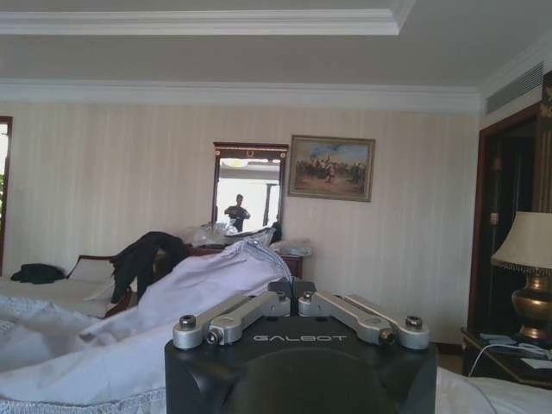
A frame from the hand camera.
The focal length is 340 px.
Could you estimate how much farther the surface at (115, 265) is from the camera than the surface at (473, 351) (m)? 0.95
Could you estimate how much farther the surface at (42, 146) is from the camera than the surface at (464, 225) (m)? 0.52
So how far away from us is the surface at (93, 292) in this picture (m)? 3.04
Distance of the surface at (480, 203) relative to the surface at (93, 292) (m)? 3.62
